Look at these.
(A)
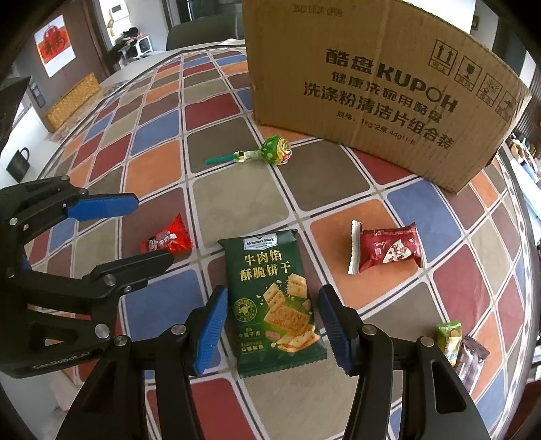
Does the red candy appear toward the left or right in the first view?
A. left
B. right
A
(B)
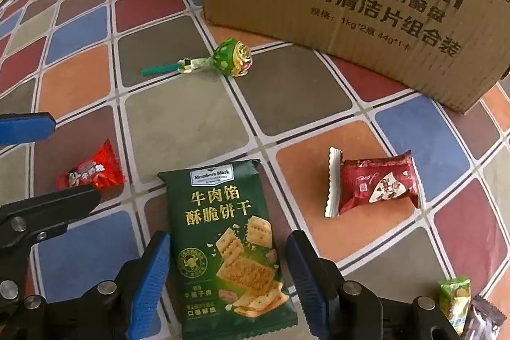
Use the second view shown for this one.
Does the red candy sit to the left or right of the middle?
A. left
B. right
A
